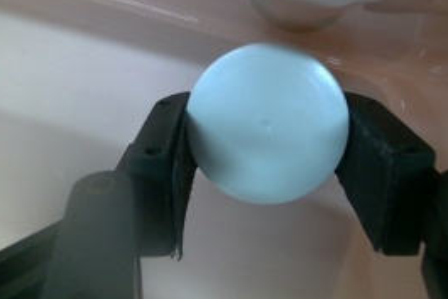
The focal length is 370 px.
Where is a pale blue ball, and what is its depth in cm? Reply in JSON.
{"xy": [266, 125], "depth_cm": 8.9}
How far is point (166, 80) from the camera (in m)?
0.165
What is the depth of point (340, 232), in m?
0.168
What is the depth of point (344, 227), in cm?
16.8
